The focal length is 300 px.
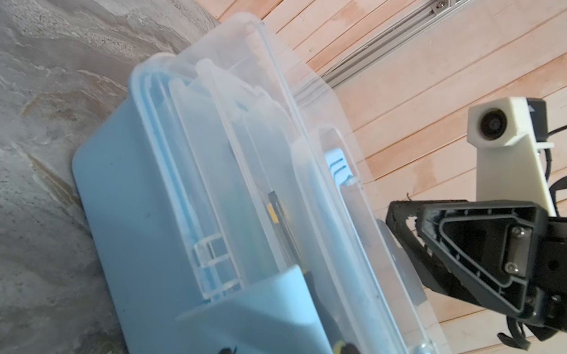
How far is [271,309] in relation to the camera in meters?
0.096

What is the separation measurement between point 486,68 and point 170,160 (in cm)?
75.1

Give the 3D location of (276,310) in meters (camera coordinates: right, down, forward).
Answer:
(-0.002, 0.040, 0.096)

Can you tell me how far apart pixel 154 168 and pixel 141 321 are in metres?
0.069

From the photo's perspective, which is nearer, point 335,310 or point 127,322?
point 335,310

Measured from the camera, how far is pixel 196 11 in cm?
41.2

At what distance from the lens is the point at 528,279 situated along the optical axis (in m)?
0.188

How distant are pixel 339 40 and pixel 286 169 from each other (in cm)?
64.9

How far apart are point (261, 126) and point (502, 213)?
6.76 inches

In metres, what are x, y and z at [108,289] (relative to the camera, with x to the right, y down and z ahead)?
(-0.092, 0.056, 0.160)

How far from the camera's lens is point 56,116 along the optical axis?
179 mm

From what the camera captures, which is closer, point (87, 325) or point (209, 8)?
point (87, 325)

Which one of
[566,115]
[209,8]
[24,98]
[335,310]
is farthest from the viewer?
[566,115]

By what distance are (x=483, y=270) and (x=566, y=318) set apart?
51 mm

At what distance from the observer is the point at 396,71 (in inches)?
29.17

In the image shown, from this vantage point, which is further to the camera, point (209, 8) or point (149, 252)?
point (209, 8)

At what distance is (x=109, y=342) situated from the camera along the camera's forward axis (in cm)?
15.0

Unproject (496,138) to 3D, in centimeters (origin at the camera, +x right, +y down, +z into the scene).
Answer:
(15.5, -2.6, 22.0)

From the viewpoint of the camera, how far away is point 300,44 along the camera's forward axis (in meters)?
0.652

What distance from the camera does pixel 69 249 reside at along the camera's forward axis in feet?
0.504

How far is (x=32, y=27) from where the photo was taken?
0.628ft

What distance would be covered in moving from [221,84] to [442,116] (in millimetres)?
684

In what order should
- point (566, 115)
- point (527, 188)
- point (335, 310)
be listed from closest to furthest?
point (335, 310) < point (527, 188) < point (566, 115)
